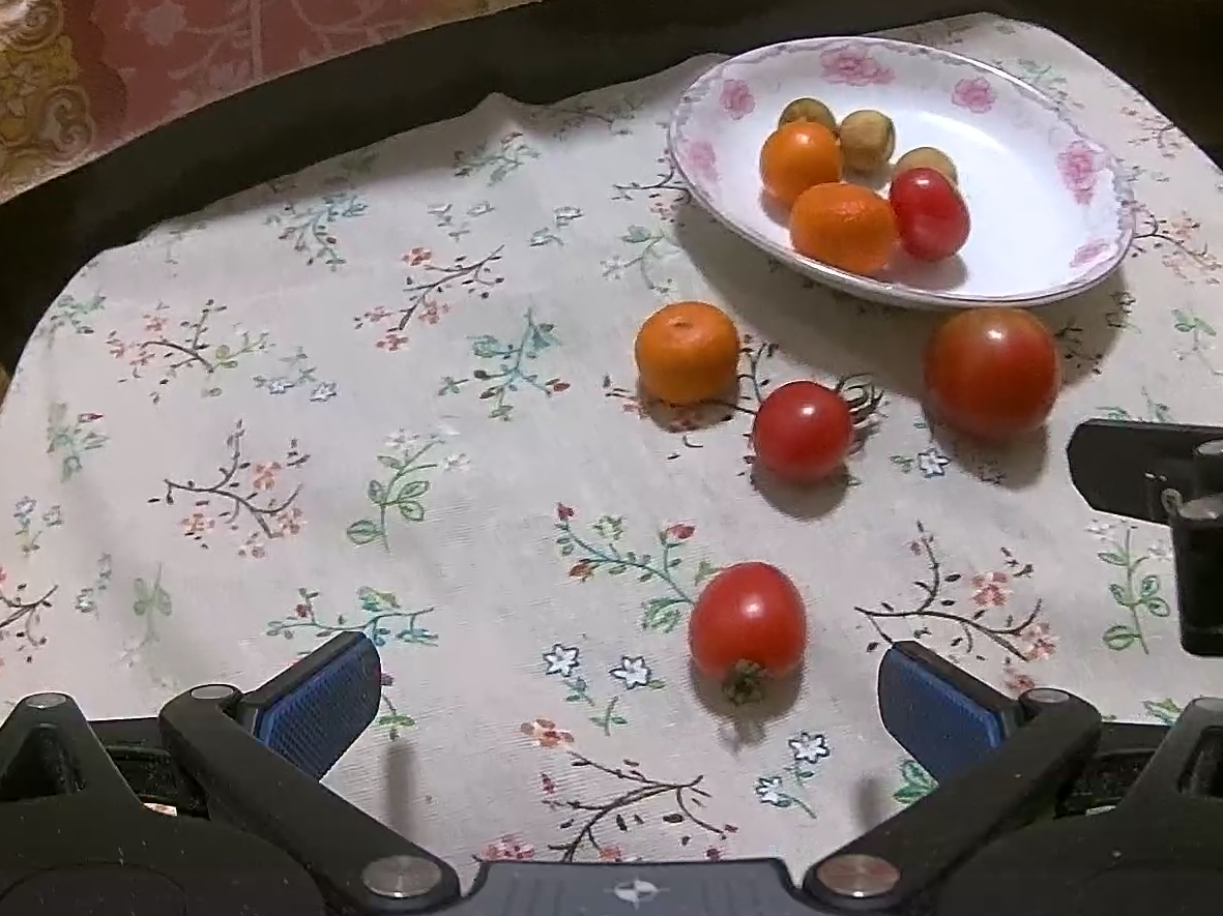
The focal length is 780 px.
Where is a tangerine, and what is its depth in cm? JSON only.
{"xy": [687, 350], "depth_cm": 22.5}
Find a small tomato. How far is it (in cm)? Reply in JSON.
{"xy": [746, 622], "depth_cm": 17.6}
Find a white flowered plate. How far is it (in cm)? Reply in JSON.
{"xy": [1040, 179], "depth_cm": 28.1}
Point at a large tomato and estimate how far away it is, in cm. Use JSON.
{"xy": [992, 370], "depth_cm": 20.0}
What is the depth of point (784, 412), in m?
0.209
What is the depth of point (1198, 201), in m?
0.290
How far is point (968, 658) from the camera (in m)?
0.188
